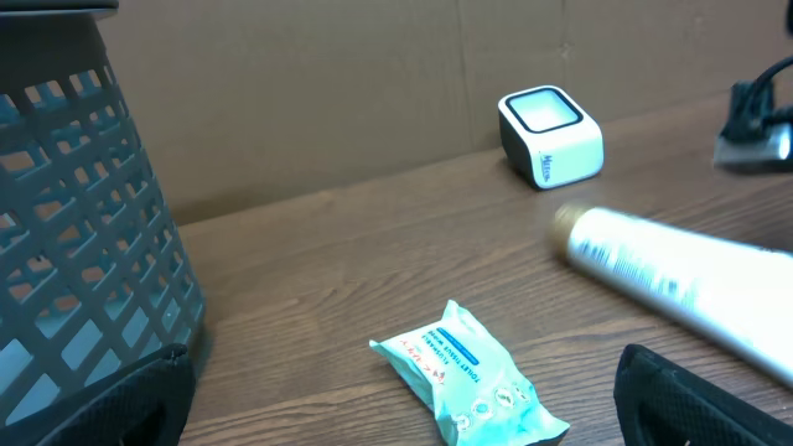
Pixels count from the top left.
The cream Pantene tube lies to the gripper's right.
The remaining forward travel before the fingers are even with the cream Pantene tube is 0.15 meters.
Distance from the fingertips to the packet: 0.18 meters.
